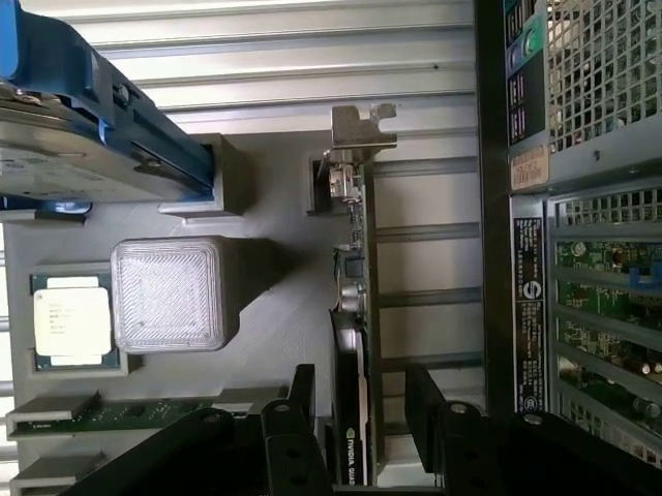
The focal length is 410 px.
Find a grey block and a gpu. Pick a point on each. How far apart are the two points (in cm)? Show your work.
Grey block: pixel (166, 295), depth ≈ 9.8 cm
Gpu: pixel (354, 309), depth ≈ 16.7 cm
Gap in the image plane ≈ 5.1 cm
Depth gap = 16.7 − 9.8 = 6.9 cm
Straight-line distance = √(gap in the image plane² + depth gap²) = √(5.1² + 6.9²) = 8.6 cm
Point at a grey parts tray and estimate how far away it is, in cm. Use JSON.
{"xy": [278, 340], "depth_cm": 24.0}
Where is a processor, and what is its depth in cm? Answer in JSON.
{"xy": [69, 319], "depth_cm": 22.3}
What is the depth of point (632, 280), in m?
0.221
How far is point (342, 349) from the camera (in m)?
0.165
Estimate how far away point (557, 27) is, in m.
0.174
